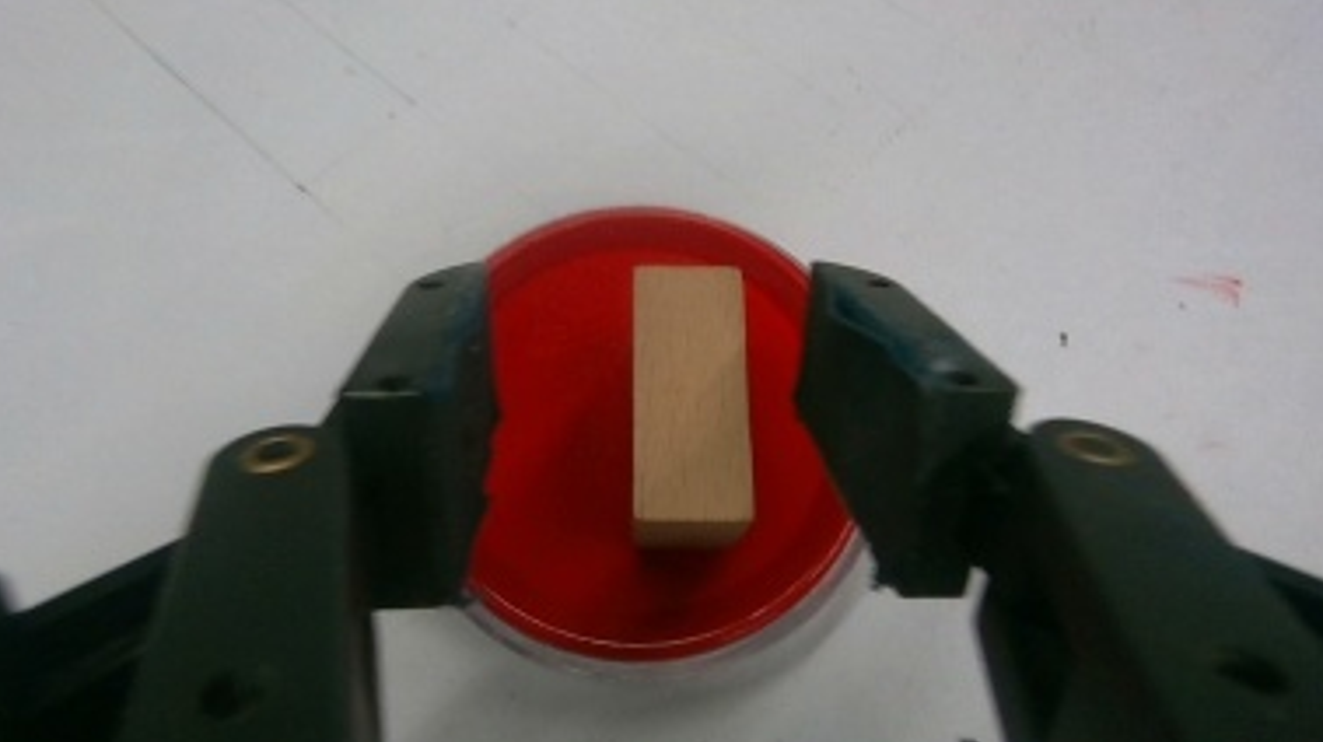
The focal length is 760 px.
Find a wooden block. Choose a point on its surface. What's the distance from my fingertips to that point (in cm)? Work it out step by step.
Where the fingertips would meet: pixel (643, 342), depth ≈ 10.8 cm
Wooden block: pixel (691, 404), depth ≈ 9.8 cm
Forward = object depth - fingertip depth = 9.8 - 10.8 = -1.0 cm
Right of the fingertips ≈ 0.6 cm
Down from the fingertips ≈ 0.8 cm
Distance = √(forward² + right² + down²) = √((-1.0)² + 0.6² + 0.8²) = 1.4 cm
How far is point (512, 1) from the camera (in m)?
0.174
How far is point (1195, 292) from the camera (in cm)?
14.3
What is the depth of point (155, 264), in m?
0.153
